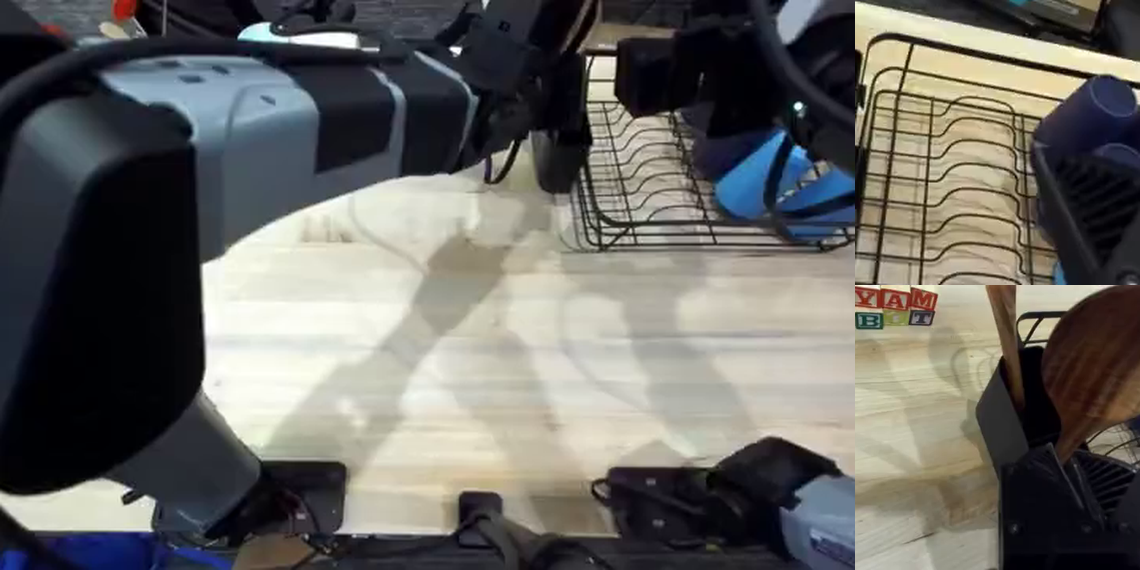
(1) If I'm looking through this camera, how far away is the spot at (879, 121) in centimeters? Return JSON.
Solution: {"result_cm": 53.7}
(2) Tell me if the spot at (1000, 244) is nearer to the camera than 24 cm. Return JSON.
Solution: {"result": false}
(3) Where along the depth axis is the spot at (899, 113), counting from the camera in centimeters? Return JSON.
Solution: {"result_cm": 55.1}
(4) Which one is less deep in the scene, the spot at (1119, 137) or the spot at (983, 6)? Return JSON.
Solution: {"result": "spot at (1119, 137)"}
